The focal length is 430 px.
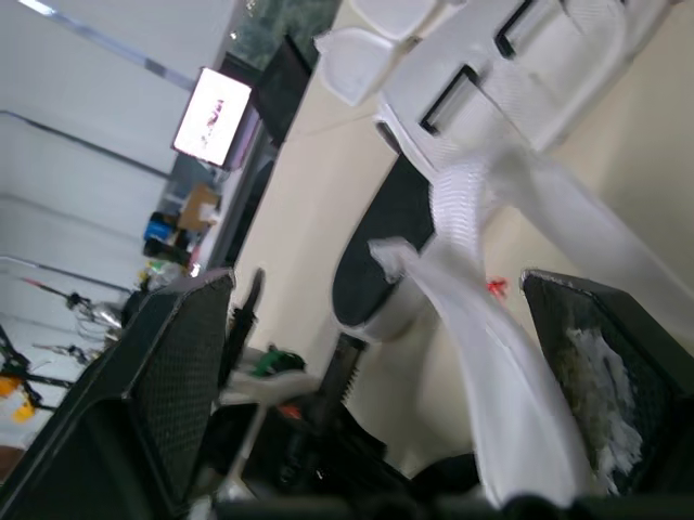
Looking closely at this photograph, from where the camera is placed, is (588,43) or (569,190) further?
(588,43)

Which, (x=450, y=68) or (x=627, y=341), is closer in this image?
(x=627, y=341)

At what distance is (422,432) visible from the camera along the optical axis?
205 millimetres

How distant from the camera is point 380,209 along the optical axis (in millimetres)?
275

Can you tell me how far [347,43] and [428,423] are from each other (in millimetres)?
259

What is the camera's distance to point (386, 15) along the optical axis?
277 millimetres

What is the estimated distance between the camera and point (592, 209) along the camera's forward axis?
97mm

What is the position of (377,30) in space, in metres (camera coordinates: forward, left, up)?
(0.282, -0.021, 0.154)

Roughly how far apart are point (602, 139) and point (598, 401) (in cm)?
13.8

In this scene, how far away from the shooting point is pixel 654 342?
62 mm

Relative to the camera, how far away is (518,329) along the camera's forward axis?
0.269 ft

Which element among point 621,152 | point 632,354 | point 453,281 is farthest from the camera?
point 621,152

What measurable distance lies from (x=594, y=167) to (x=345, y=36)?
0.212 meters

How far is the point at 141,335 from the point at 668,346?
0.079 meters

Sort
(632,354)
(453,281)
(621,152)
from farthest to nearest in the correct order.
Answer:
(621,152) > (453,281) > (632,354)

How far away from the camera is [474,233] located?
0.094 meters

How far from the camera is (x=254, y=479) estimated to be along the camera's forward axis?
0.184 m

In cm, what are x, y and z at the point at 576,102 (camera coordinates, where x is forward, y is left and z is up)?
(18.2, -10.0, 6.9)

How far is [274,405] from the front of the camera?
0.191 meters

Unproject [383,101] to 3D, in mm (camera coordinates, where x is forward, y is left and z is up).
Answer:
(203, -17, 76)

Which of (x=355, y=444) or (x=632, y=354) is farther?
(x=355, y=444)

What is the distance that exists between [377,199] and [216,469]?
0.601ft

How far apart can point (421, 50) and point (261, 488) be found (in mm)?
220
